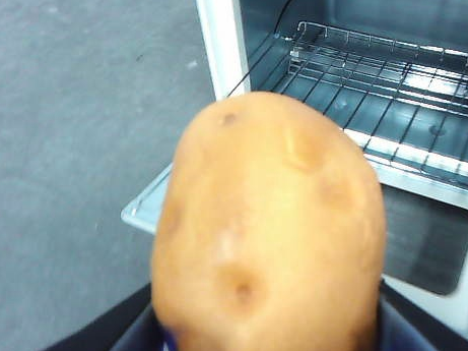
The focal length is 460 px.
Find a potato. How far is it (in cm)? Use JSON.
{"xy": [272, 258], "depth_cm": 8.9}
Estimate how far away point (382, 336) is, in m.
0.117
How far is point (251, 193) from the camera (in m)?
0.092
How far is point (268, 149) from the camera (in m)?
0.097
